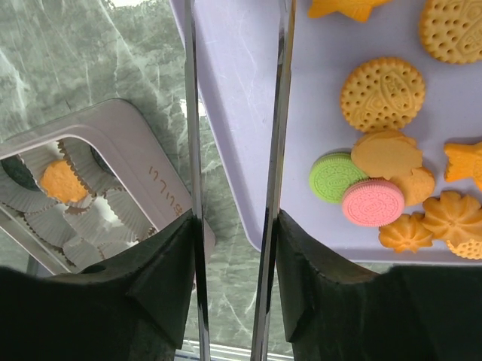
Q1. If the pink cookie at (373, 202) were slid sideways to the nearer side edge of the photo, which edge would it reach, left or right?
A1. Right

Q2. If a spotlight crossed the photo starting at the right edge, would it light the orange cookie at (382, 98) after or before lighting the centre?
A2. Before

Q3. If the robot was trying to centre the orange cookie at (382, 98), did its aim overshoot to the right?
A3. No

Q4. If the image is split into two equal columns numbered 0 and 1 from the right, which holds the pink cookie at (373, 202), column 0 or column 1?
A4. Column 0

